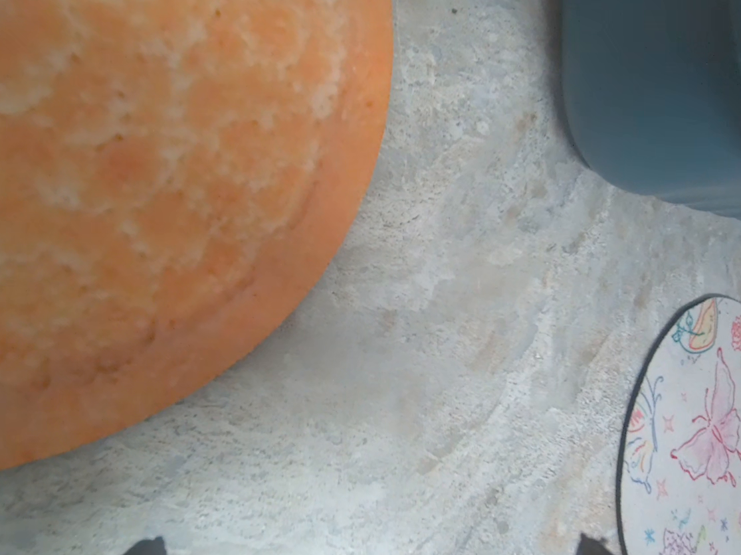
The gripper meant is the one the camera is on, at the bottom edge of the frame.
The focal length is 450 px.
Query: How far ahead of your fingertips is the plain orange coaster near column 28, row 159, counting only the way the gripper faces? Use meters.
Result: 0.030 m
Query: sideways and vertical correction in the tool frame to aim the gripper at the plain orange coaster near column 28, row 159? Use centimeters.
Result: Left by 7.1 cm, up by 7.0 cm
